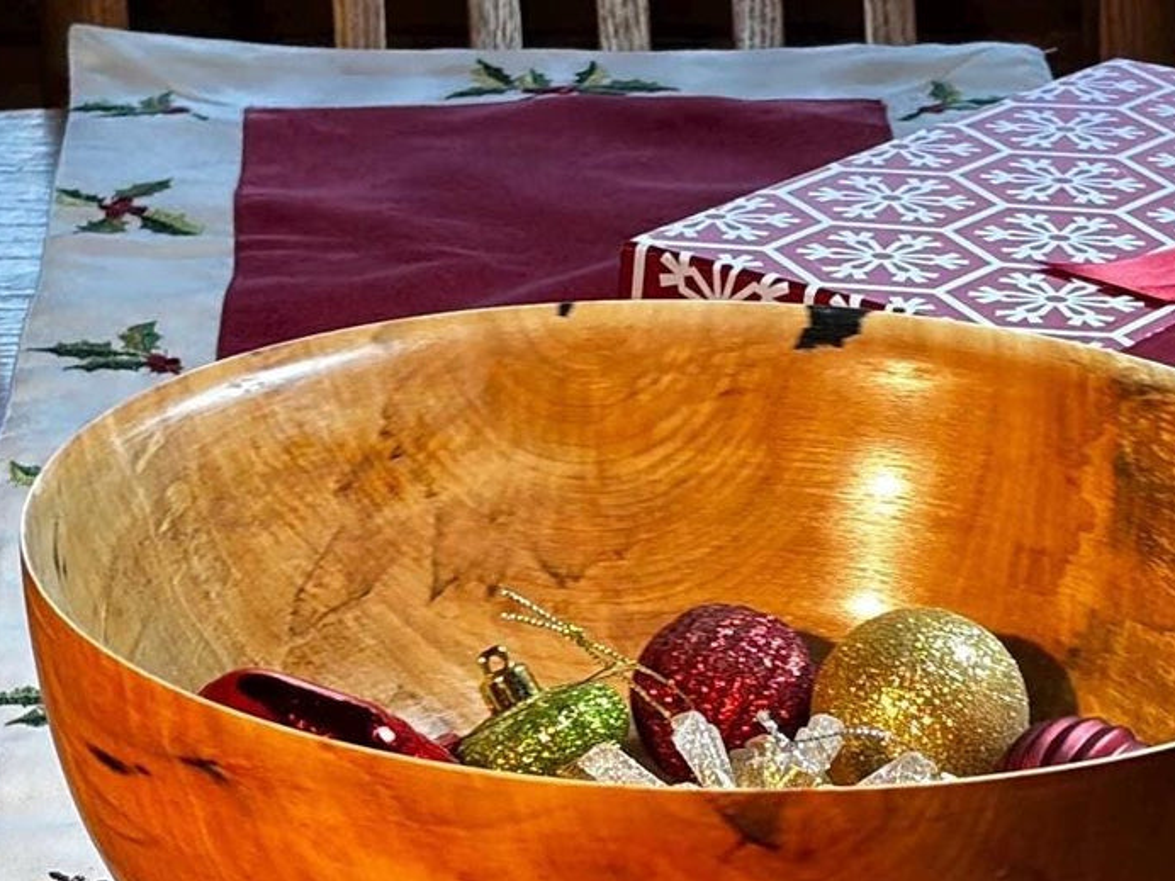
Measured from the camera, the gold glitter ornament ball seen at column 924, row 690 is 103 centimetres away.
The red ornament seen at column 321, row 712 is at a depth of 96 centimetres.
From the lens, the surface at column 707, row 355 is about 111 centimetres away.
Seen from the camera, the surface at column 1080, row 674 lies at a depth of 109 centimetres.
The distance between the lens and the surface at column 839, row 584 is 112 centimetres.
